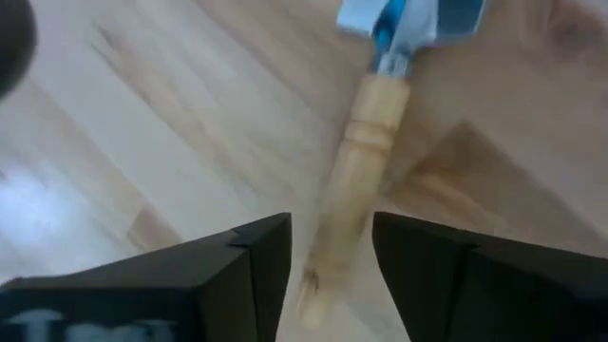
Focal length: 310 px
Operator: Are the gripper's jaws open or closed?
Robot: The gripper's jaws are open.
Operator: Can you tell me whether the surface at <406, 245> or the surface at <322, 70> is closer to the camera?
Robot: The surface at <406, 245> is in front.
Operator: The surface at <75, 253> and the surface at <580, 199>: which one is nearer to the camera?
Robot: The surface at <580, 199>, by the look of it.
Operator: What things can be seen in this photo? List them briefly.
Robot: wooden-handled metal tool, black gripper jaws, wood surface, dark rounded object
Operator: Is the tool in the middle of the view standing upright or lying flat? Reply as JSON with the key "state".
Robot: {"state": "lying flat"}
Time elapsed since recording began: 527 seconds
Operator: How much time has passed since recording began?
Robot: 527 seconds have passed since recording began.
Operator: Give me the range from the camera to the wooden handle located at <356, 180>. A rough figure will do.
Robot: 11 cm.
